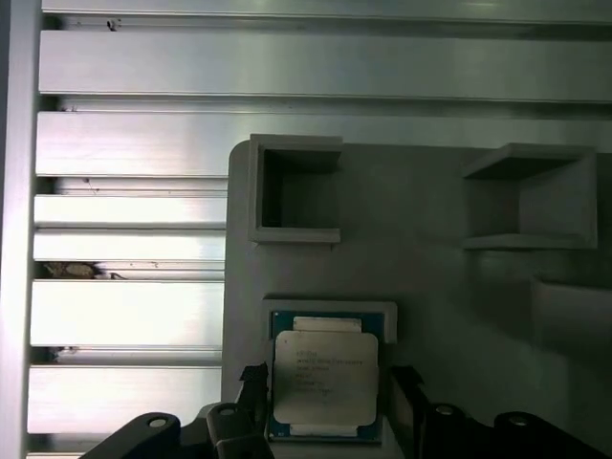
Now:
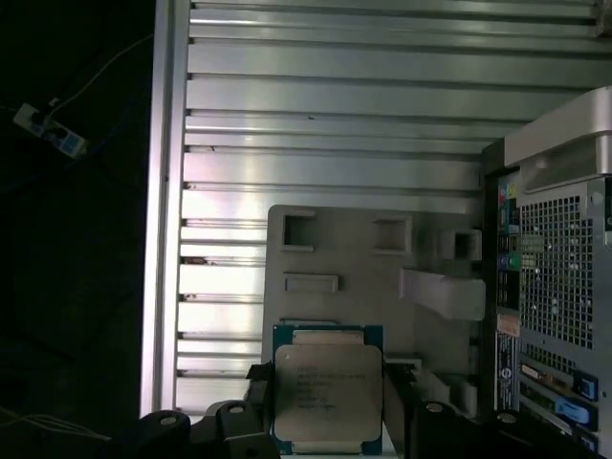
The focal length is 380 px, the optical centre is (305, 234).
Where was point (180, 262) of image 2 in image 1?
[35, 273]
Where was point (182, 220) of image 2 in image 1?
[37, 180]
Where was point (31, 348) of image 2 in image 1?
out of view
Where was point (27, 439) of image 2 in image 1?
out of view
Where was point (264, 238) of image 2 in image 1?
[221, 218]
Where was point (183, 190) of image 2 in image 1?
[38, 114]
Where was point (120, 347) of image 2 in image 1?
hidden
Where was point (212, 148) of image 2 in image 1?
[108, 25]
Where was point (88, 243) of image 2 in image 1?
hidden
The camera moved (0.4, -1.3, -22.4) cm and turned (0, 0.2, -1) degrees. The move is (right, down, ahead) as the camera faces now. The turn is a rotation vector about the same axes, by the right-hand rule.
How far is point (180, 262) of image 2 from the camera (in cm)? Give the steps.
Match in image 1: (35, 273)
Lens distortion: small
With the camera's turn undone = (35, 273) rotated by (0, -0.2, 1) degrees = (32, 268)
Shift in x = 32 - 180 = -148 px
Pixels from centre = 32 - 305 = -273 px
Depth = (focal length * move right - pixels from centre * move ahead) / shift = (380 * 0.4 - (-273) * (-22.4)) / (-148) = (152 - 6115.2) / (-148) = -5963.2 / (-148) = 40.3 cm
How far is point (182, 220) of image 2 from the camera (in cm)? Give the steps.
Match in image 1: (37, 180)
Lens distortion: small
With the camera's turn undone = (37, 180) rotated by (0, -0.2, 1) degrees = (36, 175)
Shift in x = 36 - 182 = -146 px
Pixels from centre = 36 - 305 = -269 px
Depth = (focal length * move right - pixels from centre * move ahead) / shift = (380 * 0.4 - (-269) * (-22.4)) / (-146) = (152 - 6025.6) / (-146) = -5873.6 / (-146) = 40.2 cm
